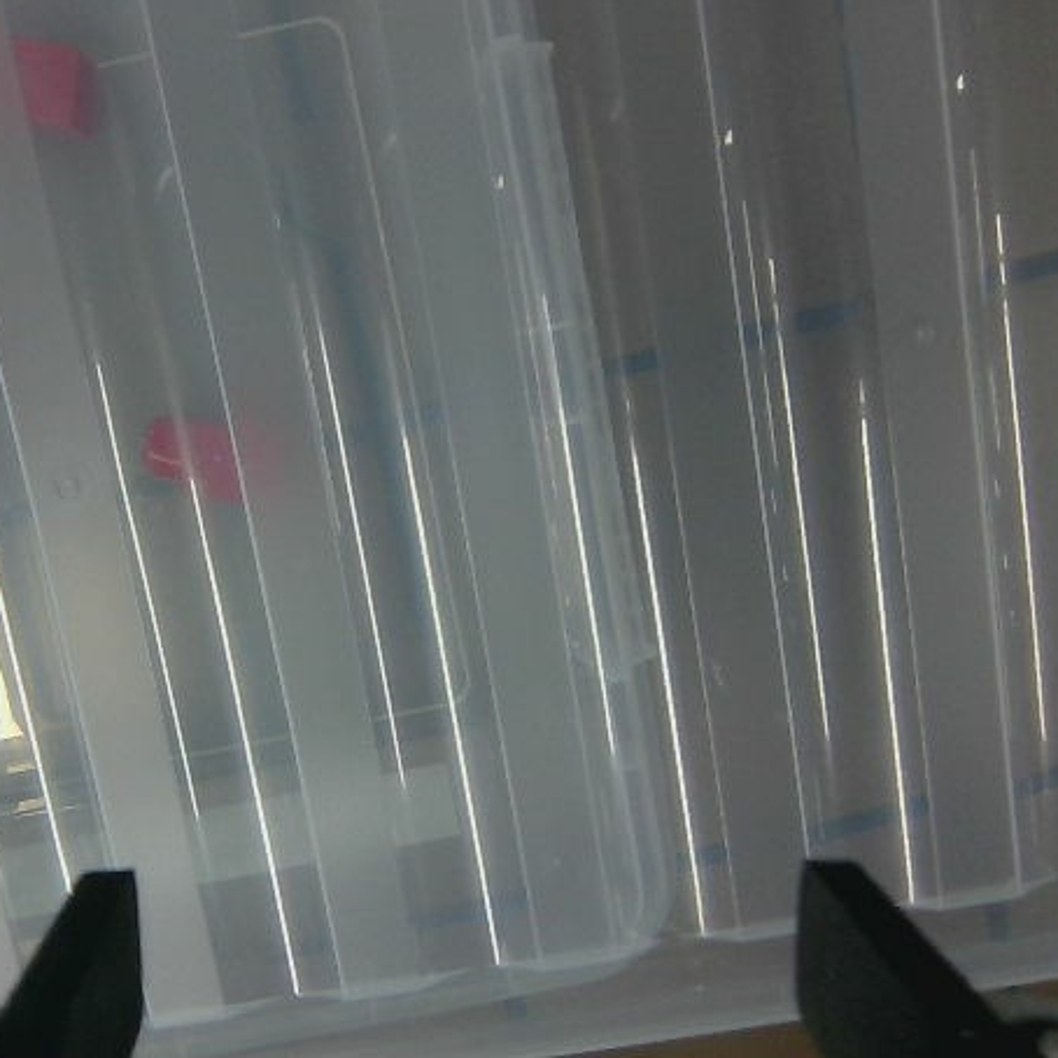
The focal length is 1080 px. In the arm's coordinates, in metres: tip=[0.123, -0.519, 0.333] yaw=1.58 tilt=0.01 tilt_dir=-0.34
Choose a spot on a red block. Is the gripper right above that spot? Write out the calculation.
Red block: at (59, 80)
Where the gripper would land: (425, 627)
Error right in the image ≈ -0.104 m
Error up in the image ≈ 0.165 m
Image right, in the arm's axes = (cos(yaw), sin(yaw)) = (cos(1.58), sin(1.58)) = (-0.009, 1.000)
Image up, in the arm's axes = (-sin(yaw), cos(yaw)) = (-1.000, -0.009)
Move = error right × image right + error up × image up = -0.104 × (-0.009, 1.000) + 0.165 × (-1.000, -0.009) = (-0.164, -0.105) m
New position = tip + move = (0.123, -0.519) + (-0.164, -0.105) = (-0.041, -0.624) m
Length of the move = √((-0.164)² + (-0.105)²) = 0.195 m
Lined up (within 0.02 m)? 0.195 ≥ 0.02, so no
